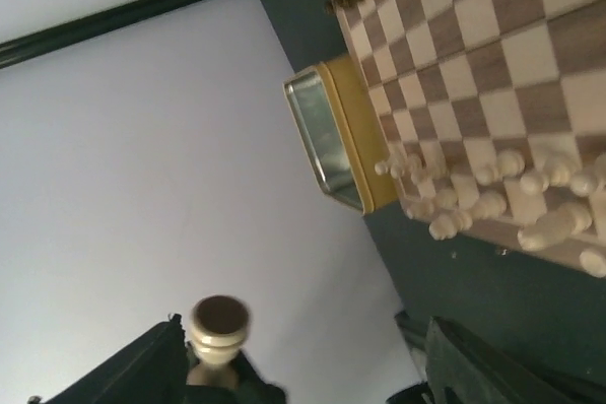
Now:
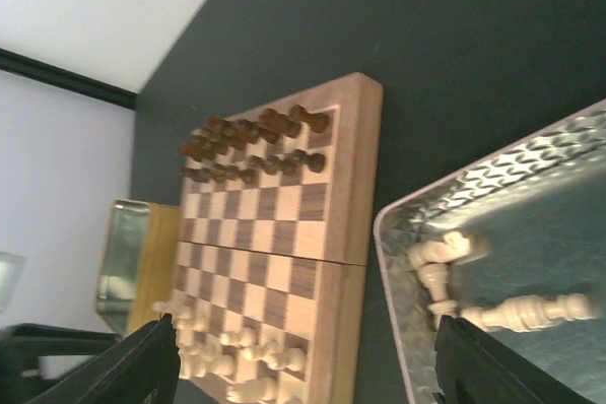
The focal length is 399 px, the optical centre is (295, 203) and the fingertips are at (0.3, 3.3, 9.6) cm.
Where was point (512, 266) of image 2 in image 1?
out of view
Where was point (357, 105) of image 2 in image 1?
out of view
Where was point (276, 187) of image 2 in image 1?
out of view
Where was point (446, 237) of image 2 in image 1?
out of view
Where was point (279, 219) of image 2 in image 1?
out of view
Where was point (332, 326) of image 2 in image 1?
out of view
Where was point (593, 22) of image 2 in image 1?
out of view
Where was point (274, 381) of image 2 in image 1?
[582, 204]
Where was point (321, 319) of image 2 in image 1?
out of view
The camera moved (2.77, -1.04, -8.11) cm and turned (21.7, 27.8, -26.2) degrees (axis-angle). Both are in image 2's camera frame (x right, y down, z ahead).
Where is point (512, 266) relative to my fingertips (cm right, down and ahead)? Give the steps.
Match in image 1: out of view, so can't triangulate
Depth by eye ≈ 21.2 cm
Right of the camera ≈ 11.7 cm
Down from the camera ≈ 3.4 cm
Offset = (right, down, depth) - fingertips = (11.7, 3.4, 21.2) - (0.3, 3.3, 9.6) = (11.4, 0.1, 11.6) cm
If I closed now, would that point be between the fingertips? no
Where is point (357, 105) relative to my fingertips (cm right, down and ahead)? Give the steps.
Match in image 1: out of view, so can't triangulate
Depth by eye ≈ 29.2 cm
Right of the camera = (x - centre x) × depth / focal length = (357 - 295) × 29.2 / 399 = 4.5 cm
Down from the camera = (y - centre y) × depth / focal length = (105 - 203) × 29.2 / 399 = -7.2 cm
Offset = (right, down, depth) - fingertips = (4.5, -7.2, 29.2) - (0.3, 3.3, 9.6) = (4.2, -10.5, 19.6) cm
If I closed now, would that point be between the fingertips? no
